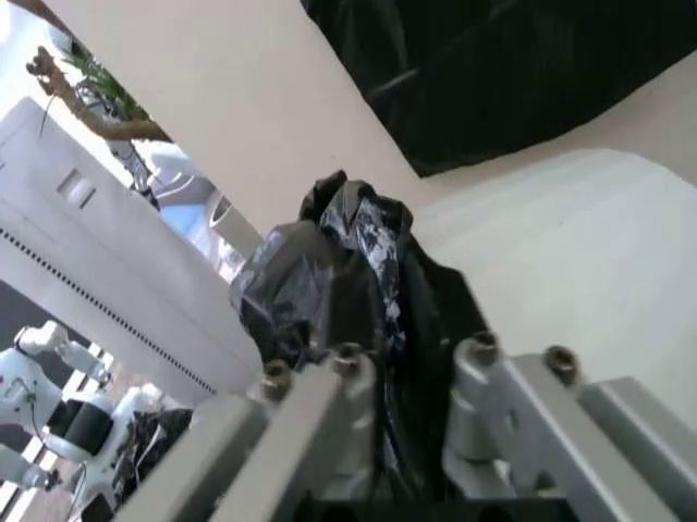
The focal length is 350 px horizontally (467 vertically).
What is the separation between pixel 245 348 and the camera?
1387mm

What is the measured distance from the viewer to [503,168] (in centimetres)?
46.1

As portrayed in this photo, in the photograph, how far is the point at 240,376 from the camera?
1.360m
